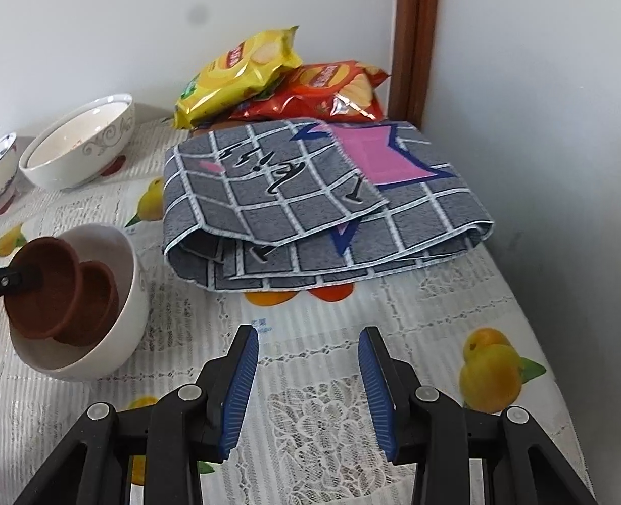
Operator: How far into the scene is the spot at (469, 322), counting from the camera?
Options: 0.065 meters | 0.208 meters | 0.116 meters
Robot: 0.208 meters
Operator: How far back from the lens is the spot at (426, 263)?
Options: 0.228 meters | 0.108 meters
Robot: 0.228 meters
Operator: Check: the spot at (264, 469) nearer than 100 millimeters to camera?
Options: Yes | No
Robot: No
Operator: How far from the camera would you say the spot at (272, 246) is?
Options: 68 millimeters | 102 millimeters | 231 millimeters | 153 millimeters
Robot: 231 millimeters
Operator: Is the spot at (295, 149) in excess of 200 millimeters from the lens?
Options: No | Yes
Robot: Yes
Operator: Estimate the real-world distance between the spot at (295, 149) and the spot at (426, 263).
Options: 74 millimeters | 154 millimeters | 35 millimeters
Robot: 154 millimeters
